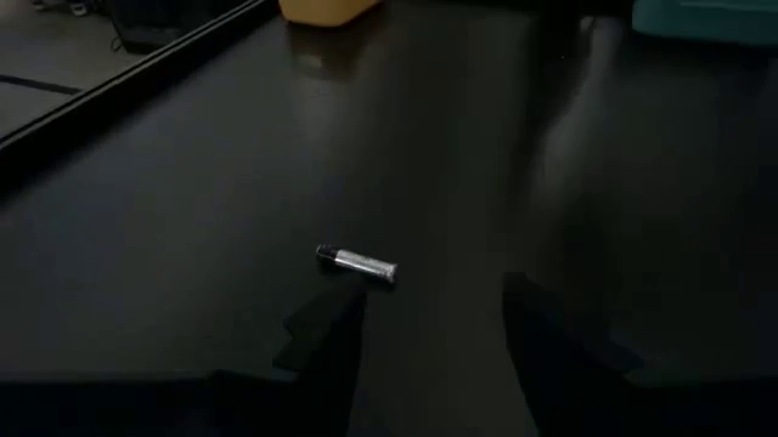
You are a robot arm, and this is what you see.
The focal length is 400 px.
**Question:** To get my fingers lined up with the small silvery cylindrical battery, which way and how far do I move sideways?
A. left 1.4 inches
B. right 1.4 inches
**Answer:** A

**Question:** How far must I push the gripper forward so the fingertips line up with the small silvery cylindrical battery?
A. 1.2 inches
B. 1.8 inches
C. 2.6 inches
D. 3.7 inches
**Answer:** D

